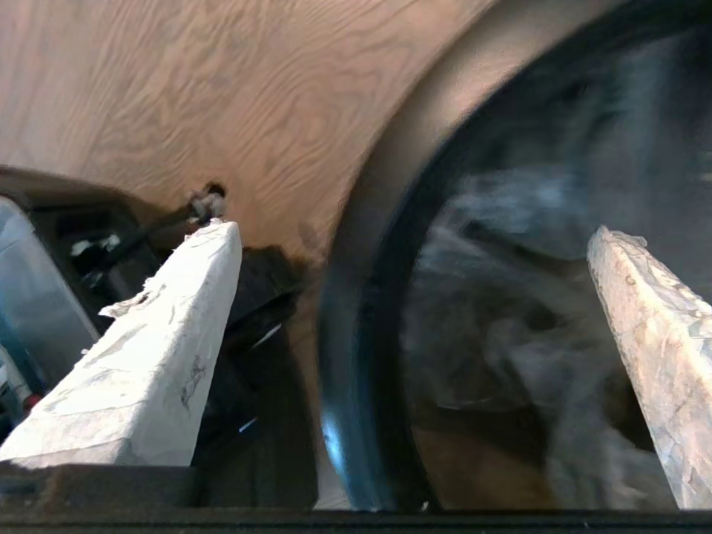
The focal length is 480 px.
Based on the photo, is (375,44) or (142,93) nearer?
(375,44)

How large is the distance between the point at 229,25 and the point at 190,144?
5.60 inches

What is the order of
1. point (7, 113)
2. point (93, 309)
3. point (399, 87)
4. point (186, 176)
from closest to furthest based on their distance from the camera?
point (93, 309), point (399, 87), point (186, 176), point (7, 113)

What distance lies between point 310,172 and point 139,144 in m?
0.255

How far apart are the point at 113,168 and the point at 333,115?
344 mm

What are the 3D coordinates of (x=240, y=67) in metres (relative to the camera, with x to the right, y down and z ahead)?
(-0.128, -0.222, 0.536)

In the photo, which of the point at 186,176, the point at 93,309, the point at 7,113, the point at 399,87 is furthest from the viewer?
the point at 7,113

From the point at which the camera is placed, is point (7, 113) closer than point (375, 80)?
No

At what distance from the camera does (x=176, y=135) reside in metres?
0.593

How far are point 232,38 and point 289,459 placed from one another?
461 mm

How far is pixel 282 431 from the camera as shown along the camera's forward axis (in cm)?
50.4

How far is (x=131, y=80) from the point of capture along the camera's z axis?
23.96 inches

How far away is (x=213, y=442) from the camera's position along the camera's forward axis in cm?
35.3

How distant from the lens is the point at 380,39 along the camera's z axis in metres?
0.460

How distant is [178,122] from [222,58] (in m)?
0.097

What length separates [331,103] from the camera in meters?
0.497

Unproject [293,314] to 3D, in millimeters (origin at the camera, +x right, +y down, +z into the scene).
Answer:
(-73, 56, 561)

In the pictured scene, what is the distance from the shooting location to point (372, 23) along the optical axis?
0.460 meters

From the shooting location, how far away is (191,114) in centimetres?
57.7

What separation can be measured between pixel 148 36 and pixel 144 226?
11.86 inches

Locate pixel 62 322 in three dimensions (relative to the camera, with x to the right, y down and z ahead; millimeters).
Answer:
(-211, 40, 351)

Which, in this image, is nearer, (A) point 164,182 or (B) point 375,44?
(B) point 375,44

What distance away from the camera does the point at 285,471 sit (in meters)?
0.490
